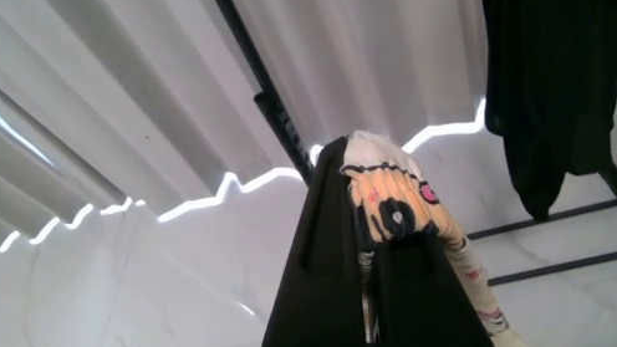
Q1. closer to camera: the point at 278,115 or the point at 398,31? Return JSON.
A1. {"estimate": "point at 278,115"}

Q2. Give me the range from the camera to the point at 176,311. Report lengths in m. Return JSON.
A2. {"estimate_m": 1.291}

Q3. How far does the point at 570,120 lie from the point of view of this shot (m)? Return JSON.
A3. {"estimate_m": 0.447}

